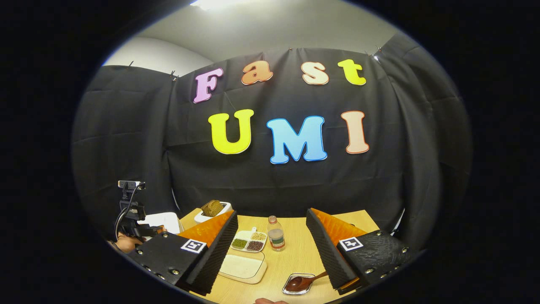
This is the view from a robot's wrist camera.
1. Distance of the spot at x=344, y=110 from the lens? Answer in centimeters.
75.3 cm
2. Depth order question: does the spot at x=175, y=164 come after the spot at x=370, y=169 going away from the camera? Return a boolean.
True
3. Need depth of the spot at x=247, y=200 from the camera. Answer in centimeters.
86.5 cm
